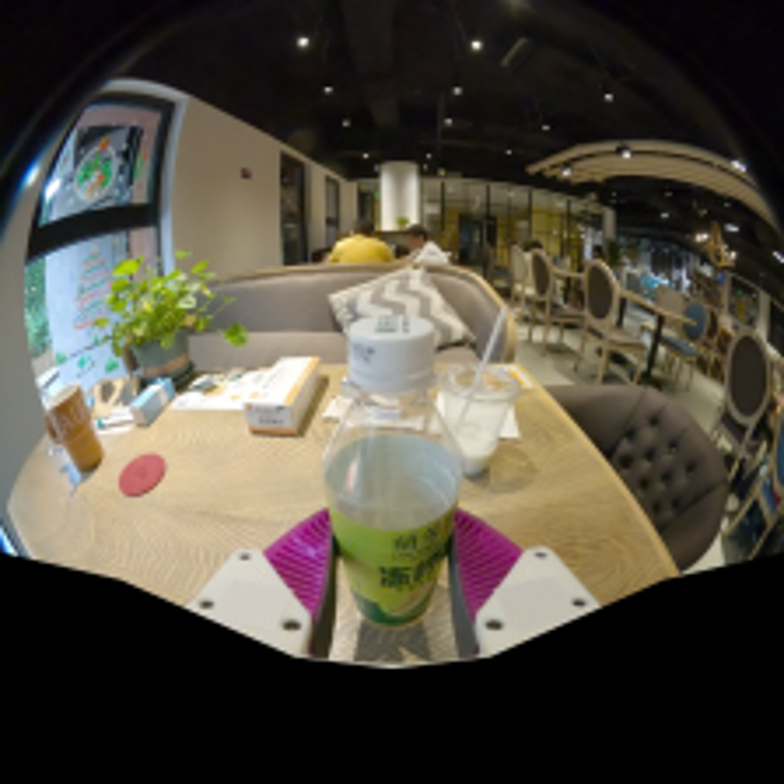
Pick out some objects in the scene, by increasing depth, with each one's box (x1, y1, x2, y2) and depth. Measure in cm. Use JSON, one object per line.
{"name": "clear plastic cup", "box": [438, 364, 522, 476], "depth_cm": 29.5}
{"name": "small blue box", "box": [130, 382, 168, 427], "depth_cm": 41.7}
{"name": "white tissue box", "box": [245, 357, 318, 434], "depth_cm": 41.7}
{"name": "gray zigzag pillow", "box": [329, 270, 476, 346], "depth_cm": 124.4}
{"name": "gray sofa", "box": [189, 262, 518, 371], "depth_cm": 145.0}
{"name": "wooden dining chair", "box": [574, 259, 648, 385], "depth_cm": 174.5}
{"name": "wooden dining chair", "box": [528, 248, 584, 354], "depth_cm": 269.7}
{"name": "wooden dining chair", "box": [511, 245, 536, 322], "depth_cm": 311.3}

